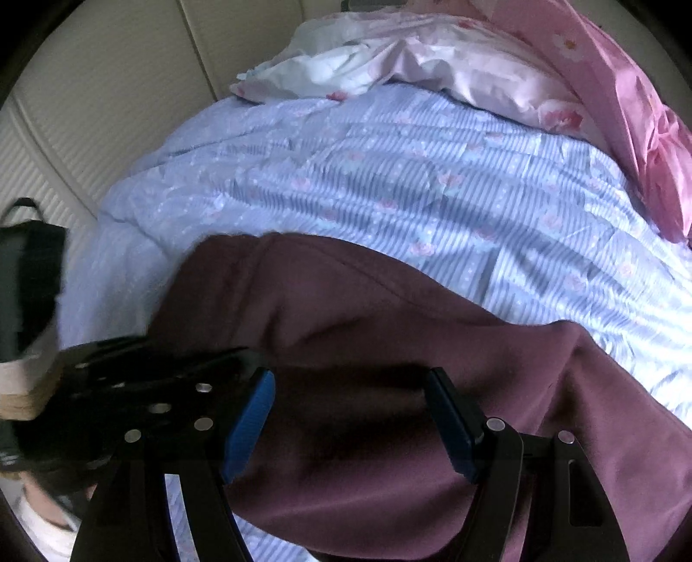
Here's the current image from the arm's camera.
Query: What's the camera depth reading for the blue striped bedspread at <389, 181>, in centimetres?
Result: around 24.7 cm
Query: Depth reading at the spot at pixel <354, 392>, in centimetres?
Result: around 11.6 cm
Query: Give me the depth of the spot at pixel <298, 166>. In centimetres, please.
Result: around 28.6 cm
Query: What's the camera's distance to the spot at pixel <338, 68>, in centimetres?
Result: around 34.8 cm
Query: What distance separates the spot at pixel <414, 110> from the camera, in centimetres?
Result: around 31.4 cm
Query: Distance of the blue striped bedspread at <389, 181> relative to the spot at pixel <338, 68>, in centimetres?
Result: around 31.6 cm
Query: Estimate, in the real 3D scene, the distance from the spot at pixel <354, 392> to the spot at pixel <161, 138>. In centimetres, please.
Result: around 137.4 cm
